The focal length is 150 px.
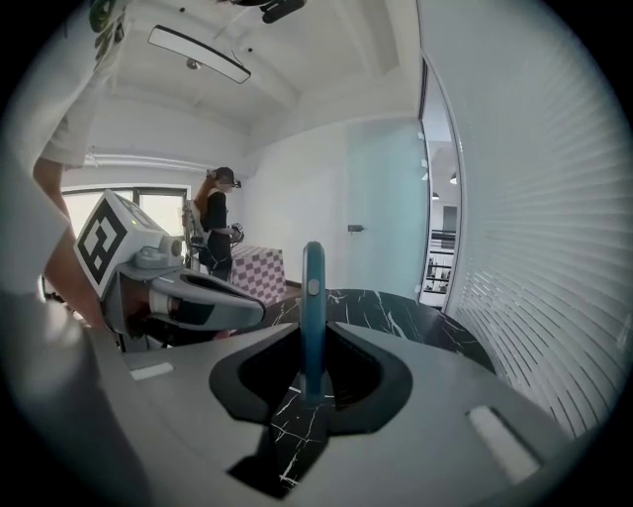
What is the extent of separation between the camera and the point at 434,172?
4.916ft

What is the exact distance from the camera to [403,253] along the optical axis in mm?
1606

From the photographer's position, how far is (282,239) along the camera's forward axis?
2.442m

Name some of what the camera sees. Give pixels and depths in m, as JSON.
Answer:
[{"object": "teal utility knife", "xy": [313, 296], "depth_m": 0.099}]

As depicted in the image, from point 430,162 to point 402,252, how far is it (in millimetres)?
1110

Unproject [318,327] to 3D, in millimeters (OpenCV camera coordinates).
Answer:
(2, 53, 95)

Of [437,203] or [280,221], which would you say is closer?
[437,203]

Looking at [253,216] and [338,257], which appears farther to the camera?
[253,216]

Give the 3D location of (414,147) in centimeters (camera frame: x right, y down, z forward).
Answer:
(116.8, -121.1, 134.2)

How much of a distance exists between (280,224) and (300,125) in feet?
5.661

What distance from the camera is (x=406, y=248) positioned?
5.197 feet

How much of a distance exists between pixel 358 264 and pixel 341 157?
4.704ft

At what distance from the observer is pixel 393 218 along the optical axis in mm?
1600

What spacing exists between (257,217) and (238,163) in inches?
49.18

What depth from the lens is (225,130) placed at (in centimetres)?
220.0

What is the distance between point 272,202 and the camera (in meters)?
2.460

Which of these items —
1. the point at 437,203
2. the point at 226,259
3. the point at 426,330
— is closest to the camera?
the point at 426,330

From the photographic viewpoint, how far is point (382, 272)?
1.746m
